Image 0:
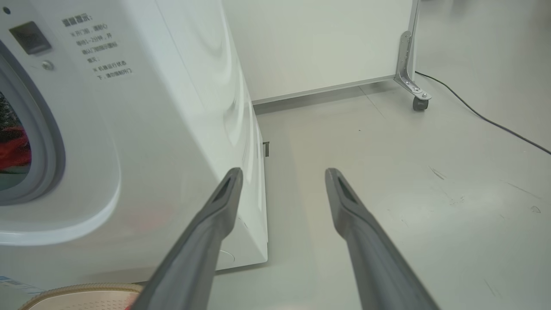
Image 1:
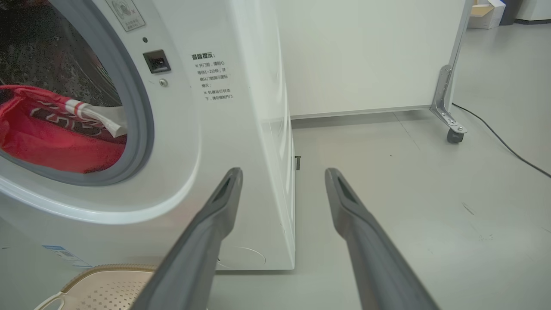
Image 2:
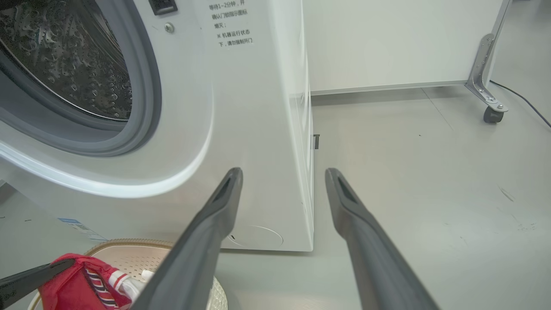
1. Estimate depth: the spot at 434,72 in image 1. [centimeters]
73.7 cm
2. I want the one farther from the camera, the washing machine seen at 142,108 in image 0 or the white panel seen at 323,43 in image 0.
the white panel
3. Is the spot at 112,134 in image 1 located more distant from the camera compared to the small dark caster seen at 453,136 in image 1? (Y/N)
N
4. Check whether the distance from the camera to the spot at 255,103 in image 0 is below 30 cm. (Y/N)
N
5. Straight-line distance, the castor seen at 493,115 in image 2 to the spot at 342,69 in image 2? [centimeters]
49.8 cm
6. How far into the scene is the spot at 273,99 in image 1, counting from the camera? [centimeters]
35.8 cm
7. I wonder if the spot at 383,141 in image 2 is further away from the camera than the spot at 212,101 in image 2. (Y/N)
Y
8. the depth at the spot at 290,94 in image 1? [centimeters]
83.6 cm
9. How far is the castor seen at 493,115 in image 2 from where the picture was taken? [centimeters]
62.1 cm
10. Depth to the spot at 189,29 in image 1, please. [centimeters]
18.0 cm
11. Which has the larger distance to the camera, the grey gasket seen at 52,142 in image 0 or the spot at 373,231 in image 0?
the grey gasket seen at 52,142 in image 0
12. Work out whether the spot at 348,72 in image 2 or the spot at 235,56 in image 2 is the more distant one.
the spot at 348,72 in image 2
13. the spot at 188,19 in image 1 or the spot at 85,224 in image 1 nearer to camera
the spot at 188,19 in image 1
